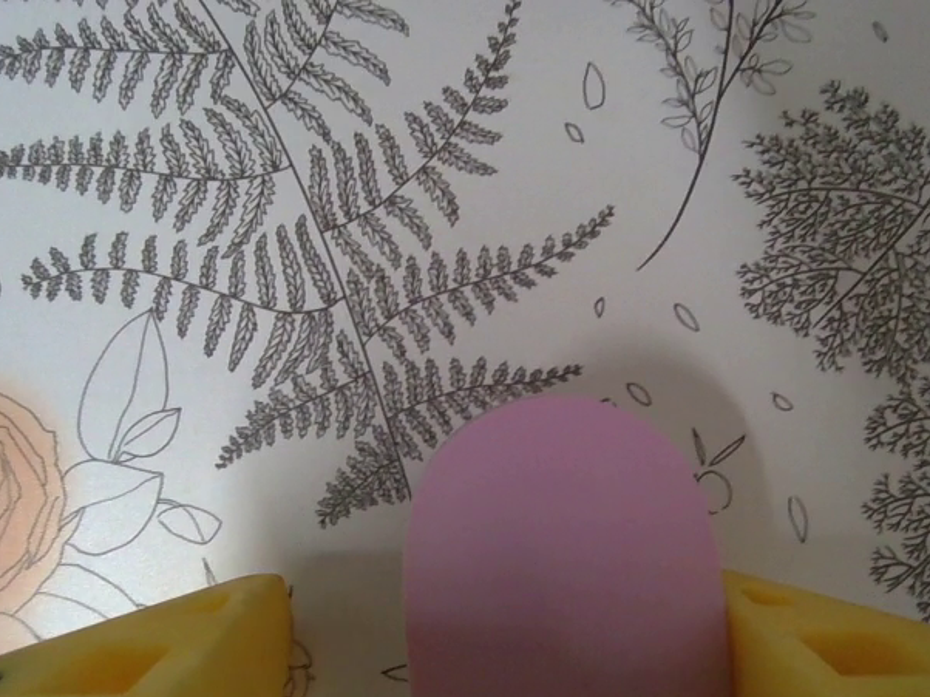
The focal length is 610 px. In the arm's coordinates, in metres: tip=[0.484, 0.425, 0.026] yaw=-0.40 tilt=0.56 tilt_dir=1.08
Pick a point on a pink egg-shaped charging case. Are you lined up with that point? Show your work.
Pink egg-shaped charging case: at (564, 571)
Going straight down, the gripper lands at: (484, 600)
Offset right in the picture ≈ 0.009 m
Offset up in the picture ≈ 0.008 m
Picture right, in the arm's axes = (cos(yaw), sin(yaw)) = (cos(-0.40), sin(-0.40)) = (0.921, -0.389)
Picture up, in the arm's axes = (-sin(yaw), cos(yaw)) = (0.389, 0.921)
Move = offset right × picture right + offset up × picture up = 0.009 × (0.921, -0.389) + 0.008 × (0.389, 0.921) = (0.011, 0.004) m
Target = tip + move = (0.484, 0.425) + (0.011, 0.004) = (0.495, 0.429) m
Length of the move = √(0.011² + 0.004²) = 0.012 m
Lined up (within 0.02 m)? 0.012 < 0.02, so yes
